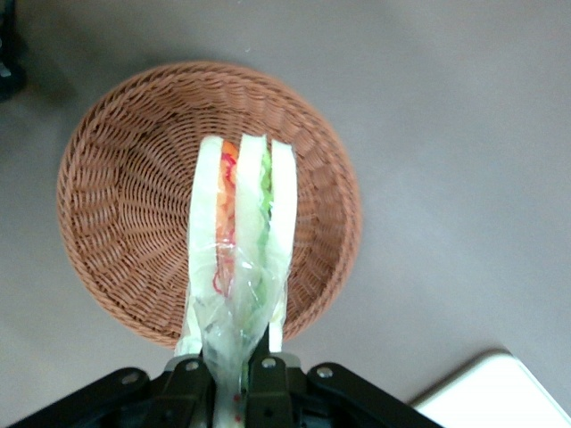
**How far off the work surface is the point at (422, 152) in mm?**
0 mm

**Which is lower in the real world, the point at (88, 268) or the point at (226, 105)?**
the point at (226, 105)

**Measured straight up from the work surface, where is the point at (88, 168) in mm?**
42 mm

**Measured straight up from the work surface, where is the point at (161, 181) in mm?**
16 mm

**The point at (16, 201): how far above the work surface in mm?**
0 mm

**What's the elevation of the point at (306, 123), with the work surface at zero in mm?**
60 mm

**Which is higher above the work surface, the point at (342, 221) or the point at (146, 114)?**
the point at (342, 221)

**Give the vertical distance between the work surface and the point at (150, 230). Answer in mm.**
15 mm

